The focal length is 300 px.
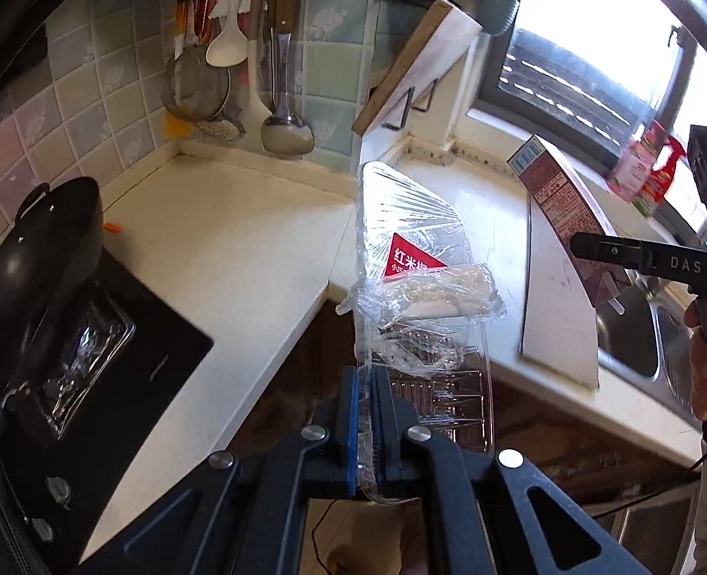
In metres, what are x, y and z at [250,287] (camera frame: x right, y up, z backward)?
(-0.140, 0.001, -0.385)

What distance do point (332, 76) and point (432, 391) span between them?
43.9 centimetres

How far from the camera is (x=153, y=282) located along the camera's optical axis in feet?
1.234

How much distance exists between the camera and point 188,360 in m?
0.307

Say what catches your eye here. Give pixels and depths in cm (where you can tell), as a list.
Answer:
- clear plastic tray (448, 388)
- tabletop (226, 260): 41.1 cm
- black wok (34, 274)

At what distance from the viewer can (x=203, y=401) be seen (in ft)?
0.938

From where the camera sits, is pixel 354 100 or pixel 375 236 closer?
pixel 375 236

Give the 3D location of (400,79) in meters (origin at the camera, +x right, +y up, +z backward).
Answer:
(0.056, 0.252, -0.291)

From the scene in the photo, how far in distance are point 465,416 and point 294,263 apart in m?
0.323

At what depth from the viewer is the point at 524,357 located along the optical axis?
1.150 feet

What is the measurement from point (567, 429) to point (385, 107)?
0.597 metres

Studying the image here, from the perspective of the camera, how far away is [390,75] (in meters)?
0.288

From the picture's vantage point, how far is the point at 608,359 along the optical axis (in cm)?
35.8

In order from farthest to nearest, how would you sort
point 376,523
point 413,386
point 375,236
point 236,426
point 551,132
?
point 376,523 → point 551,132 → point 236,426 → point 375,236 → point 413,386

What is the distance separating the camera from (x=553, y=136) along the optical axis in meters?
0.613

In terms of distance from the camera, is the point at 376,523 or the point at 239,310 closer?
the point at 239,310

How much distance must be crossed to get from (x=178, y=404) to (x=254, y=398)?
94mm

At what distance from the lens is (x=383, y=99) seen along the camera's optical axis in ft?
1.047
